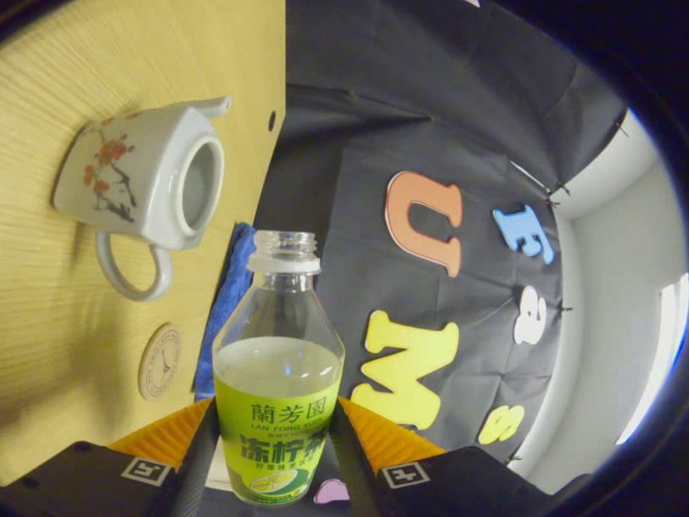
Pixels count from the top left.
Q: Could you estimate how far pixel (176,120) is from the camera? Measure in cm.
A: Approximately 7.1 cm.
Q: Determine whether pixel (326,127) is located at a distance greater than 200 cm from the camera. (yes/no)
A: No.
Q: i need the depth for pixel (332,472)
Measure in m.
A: Approximately 0.514 m.
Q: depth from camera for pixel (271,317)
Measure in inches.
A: Approximately 4.2 in.
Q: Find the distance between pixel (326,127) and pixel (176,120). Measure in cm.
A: Approximately 84.5 cm.
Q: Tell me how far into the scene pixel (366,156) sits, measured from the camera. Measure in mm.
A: Approximately 810 mm.
